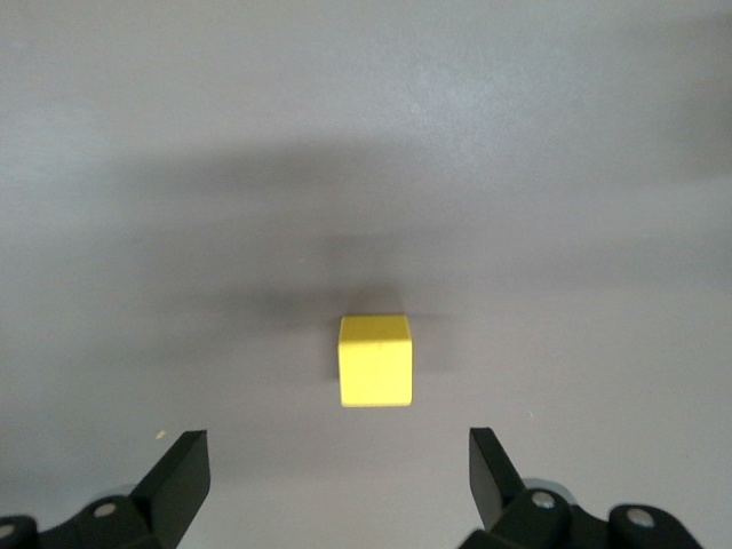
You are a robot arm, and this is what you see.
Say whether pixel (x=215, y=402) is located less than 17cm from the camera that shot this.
no
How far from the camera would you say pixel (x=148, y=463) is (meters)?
0.385m
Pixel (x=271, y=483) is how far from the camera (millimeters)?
391mm
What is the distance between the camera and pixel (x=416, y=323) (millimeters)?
347mm
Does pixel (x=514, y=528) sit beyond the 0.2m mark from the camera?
no
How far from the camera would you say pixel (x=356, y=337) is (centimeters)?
30.9cm
